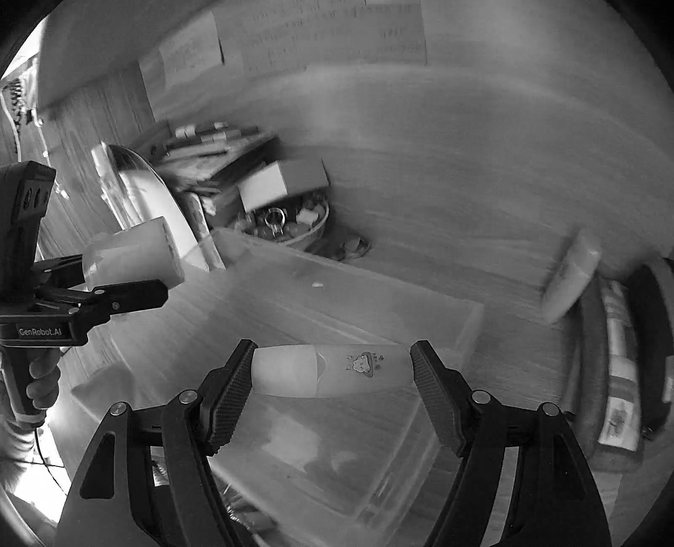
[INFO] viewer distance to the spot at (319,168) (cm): 27.0
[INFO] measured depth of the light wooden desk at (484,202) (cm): 21.2
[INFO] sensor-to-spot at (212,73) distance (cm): 23.3
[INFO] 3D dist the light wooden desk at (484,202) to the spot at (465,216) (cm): 2.6
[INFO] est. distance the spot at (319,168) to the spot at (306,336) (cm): 17.9
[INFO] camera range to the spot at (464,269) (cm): 27.1
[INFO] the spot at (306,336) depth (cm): 23.6
